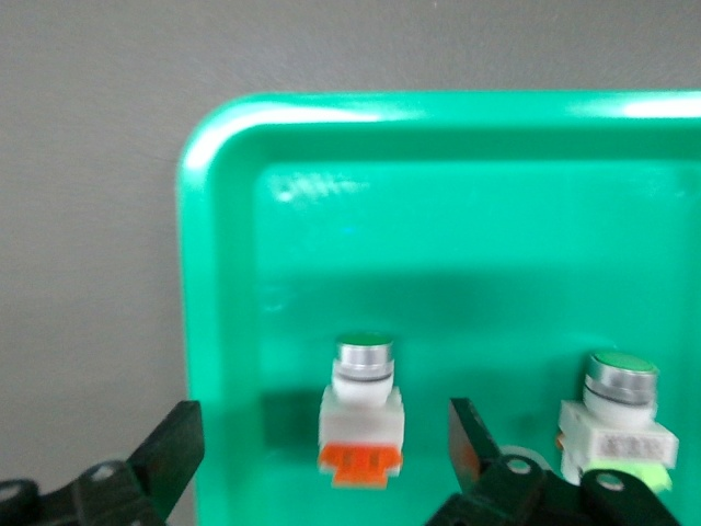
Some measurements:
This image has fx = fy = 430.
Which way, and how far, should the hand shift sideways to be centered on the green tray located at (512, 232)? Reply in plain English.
Roughly 0.084 m to the right.

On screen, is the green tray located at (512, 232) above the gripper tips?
Yes.

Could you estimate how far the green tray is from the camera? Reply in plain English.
0.197 m or so.

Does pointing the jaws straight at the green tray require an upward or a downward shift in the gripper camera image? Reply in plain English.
Up from the camera's view.

